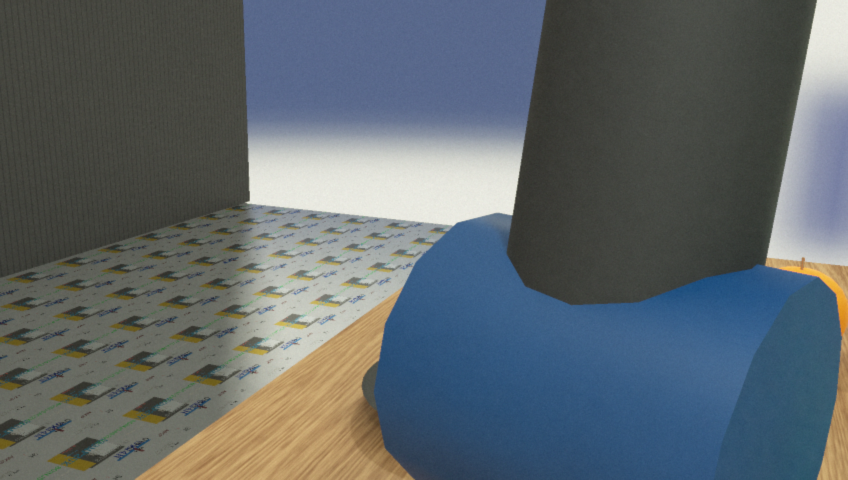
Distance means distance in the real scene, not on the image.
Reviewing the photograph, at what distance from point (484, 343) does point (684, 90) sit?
0.256ft

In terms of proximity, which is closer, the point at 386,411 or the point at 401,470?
the point at 386,411

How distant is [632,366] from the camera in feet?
0.58

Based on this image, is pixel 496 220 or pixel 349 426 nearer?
pixel 496 220

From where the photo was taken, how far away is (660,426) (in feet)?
0.55

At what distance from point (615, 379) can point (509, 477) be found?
0.132ft

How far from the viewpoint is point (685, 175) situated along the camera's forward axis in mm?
184

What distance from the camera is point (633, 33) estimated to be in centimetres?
18.5

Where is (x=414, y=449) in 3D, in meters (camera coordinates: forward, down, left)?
(0.222, 0.059, 0.003)

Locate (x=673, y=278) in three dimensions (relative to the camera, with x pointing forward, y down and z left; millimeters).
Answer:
(187, 9, -59)

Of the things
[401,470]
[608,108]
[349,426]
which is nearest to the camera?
[608,108]

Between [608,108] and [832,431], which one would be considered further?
[832,431]

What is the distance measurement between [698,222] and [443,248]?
7.3cm

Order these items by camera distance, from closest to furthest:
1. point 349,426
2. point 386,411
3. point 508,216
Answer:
point 386,411
point 508,216
point 349,426

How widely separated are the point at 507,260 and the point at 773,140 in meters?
0.07

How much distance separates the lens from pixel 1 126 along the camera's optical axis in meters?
3.79

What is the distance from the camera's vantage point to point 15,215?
391.6cm

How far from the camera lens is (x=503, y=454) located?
195mm

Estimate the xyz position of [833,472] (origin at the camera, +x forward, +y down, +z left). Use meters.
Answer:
(0.477, 0.140, -0.247)

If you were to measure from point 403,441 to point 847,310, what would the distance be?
1.748ft

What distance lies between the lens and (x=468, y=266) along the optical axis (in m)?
0.22

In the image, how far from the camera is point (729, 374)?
0.17 m

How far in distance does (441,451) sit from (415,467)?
0.064 feet
